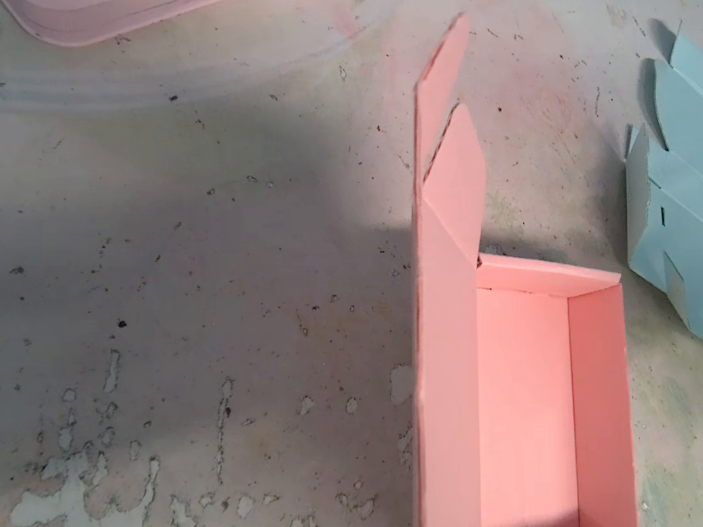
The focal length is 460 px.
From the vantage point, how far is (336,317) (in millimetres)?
245

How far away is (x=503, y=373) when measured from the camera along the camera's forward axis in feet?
0.84

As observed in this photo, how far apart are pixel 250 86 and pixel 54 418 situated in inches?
6.86

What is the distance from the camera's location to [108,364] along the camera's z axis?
0.21m

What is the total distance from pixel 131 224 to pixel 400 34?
0.663ft

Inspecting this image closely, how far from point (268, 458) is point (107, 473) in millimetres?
63

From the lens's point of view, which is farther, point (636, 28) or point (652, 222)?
point (636, 28)

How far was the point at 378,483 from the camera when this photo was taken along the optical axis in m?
0.23

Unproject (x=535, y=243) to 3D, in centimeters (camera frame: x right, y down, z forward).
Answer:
(12.9, -1.2, 30.7)

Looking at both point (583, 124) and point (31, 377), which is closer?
point (31, 377)

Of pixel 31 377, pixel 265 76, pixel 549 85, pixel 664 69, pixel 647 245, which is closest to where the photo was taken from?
pixel 31 377

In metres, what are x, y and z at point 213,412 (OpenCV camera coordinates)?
(-0.061, 0.064, 0.214)

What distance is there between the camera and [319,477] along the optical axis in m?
0.22

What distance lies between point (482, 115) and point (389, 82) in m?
0.07

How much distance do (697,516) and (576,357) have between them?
17.0 cm

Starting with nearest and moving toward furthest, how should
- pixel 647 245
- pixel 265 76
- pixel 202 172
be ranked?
pixel 202 172 < pixel 265 76 < pixel 647 245

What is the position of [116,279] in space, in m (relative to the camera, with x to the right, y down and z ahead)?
(-0.100, 0.008, 0.218)

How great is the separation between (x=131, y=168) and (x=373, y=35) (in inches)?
6.56

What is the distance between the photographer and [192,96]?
0.834 feet

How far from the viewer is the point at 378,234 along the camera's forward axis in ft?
0.88

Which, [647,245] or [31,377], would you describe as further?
[647,245]

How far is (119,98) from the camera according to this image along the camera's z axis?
0.793ft

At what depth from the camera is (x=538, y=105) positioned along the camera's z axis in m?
0.35
